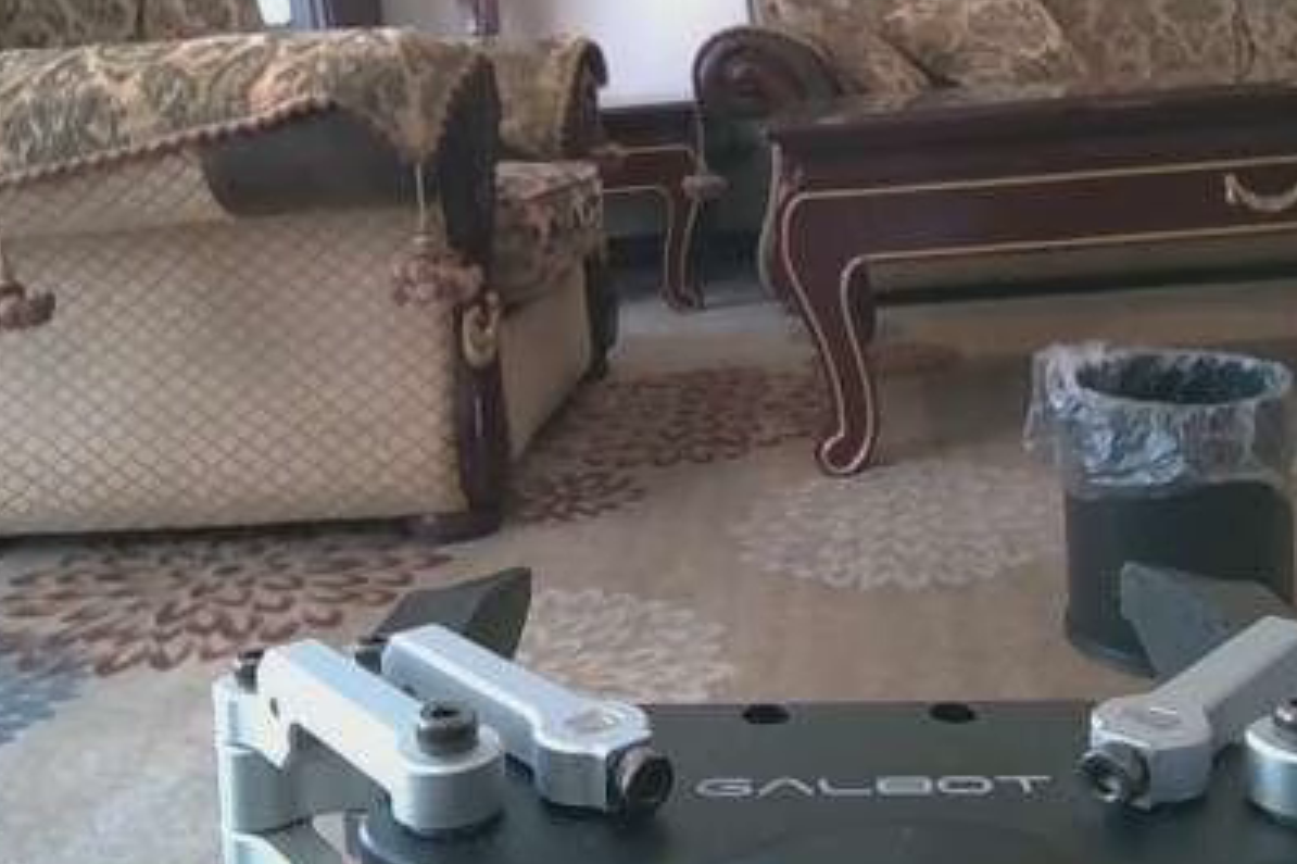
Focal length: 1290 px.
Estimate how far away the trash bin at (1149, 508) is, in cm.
115.2
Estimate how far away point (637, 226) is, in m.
3.696
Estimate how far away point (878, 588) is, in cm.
145.1
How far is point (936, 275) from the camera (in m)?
2.847
